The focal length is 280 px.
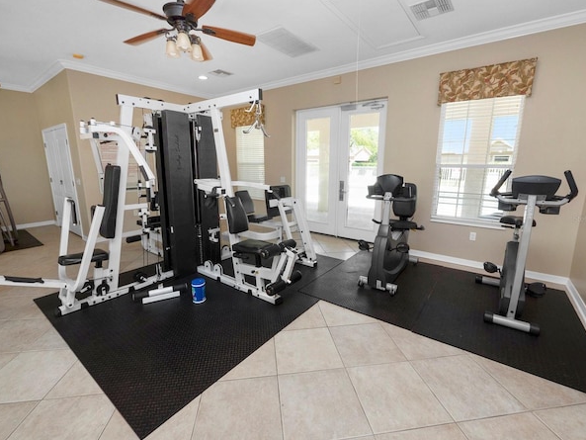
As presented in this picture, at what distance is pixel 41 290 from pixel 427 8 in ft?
16.3

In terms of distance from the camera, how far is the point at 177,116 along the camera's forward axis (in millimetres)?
3032

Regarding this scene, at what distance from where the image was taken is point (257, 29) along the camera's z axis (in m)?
3.05

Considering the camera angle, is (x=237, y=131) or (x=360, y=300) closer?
(x=360, y=300)

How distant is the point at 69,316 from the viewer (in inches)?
97.8

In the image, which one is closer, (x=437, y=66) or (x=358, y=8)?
(x=358, y=8)

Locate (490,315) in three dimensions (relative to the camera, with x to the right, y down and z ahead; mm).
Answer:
(1697, 823, 2353)

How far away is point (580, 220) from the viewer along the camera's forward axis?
292cm

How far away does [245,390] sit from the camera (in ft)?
5.59

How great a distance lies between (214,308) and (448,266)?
300 centimetres

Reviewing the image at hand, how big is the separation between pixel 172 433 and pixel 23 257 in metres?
4.28

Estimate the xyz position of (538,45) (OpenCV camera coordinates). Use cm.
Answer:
(263, -186, 292)

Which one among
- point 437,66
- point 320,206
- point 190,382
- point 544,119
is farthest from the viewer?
point 320,206

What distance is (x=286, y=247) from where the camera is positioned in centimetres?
273

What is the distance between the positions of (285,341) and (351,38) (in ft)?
11.3

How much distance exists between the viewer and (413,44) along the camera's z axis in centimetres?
345

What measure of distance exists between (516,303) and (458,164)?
1.93m

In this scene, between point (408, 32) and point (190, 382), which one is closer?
point (190, 382)

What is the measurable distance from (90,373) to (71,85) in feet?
14.1

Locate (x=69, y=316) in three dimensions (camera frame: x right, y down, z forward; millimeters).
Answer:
(-2000, 869, 2484)

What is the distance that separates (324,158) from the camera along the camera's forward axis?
4885 millimetres

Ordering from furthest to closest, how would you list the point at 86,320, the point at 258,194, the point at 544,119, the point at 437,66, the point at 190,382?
the point at 258,194, the point at 437,66, the point at 544,119, the point at 86,320, the point at 190,382

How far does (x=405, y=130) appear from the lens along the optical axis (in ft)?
12.7
